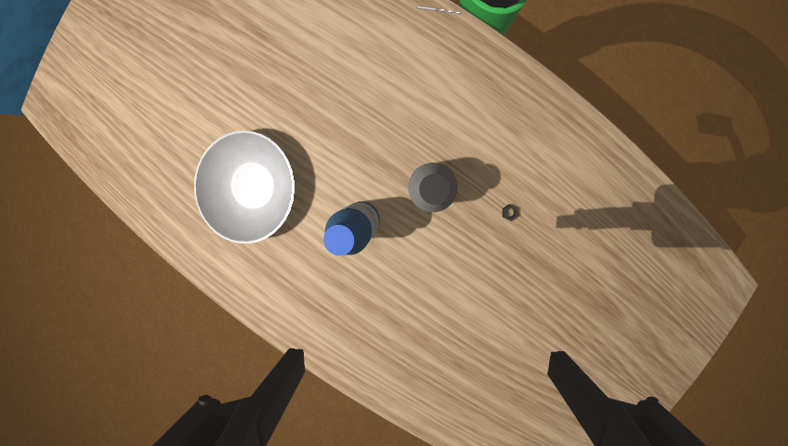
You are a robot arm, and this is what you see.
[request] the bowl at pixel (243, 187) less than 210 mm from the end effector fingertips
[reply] no
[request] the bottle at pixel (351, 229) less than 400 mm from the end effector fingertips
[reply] yes
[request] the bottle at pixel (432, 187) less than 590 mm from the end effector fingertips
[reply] yes
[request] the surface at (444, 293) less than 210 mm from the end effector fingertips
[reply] no
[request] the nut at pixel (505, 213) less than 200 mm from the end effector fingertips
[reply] no
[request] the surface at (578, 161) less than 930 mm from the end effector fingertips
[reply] yes
